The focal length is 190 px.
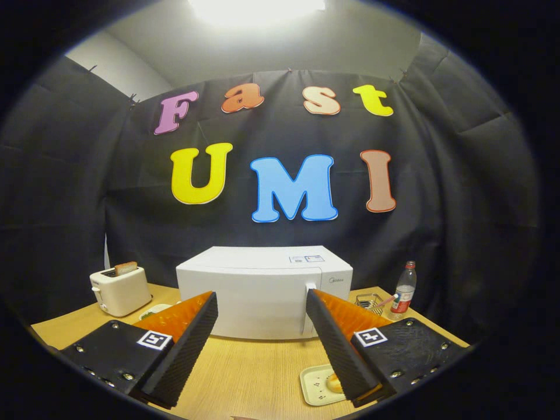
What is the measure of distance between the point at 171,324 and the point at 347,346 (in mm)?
98

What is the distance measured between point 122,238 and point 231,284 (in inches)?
31.53

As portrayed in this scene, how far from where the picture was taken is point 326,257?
1.541ft

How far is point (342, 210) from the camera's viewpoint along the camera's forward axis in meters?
0.72

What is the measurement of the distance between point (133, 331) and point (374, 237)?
0.80 meters

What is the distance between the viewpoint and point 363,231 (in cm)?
71.1

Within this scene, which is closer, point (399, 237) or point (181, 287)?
point (181, 287)

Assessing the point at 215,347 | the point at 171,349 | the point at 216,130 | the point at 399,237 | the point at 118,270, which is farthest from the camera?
the point at 216,130

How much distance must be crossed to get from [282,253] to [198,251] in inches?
15.89

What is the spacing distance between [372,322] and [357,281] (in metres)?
0.71

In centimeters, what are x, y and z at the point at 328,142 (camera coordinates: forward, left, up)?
(76.0, -21.2, 33.5)

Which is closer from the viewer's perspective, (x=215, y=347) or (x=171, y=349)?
(x=171, y=349)

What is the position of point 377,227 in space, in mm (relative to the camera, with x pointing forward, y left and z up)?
(707, -401, -78)

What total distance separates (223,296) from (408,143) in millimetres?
1013

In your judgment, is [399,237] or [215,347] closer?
[215,347]

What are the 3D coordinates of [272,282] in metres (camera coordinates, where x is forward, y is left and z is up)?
(0.368, 0.013, -0.171)

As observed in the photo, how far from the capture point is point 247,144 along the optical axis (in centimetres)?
77.6

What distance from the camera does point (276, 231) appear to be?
73.2cm

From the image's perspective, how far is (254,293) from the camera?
1.200 ft

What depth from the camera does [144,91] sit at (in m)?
1.00

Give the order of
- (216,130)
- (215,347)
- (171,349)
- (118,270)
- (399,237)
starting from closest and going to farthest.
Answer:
1. (171,349)
2. (215,347)
3. (118,270)
4. (399,237)
5. (216,130)

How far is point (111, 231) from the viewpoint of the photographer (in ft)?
2.40

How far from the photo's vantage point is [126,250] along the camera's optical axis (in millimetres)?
727
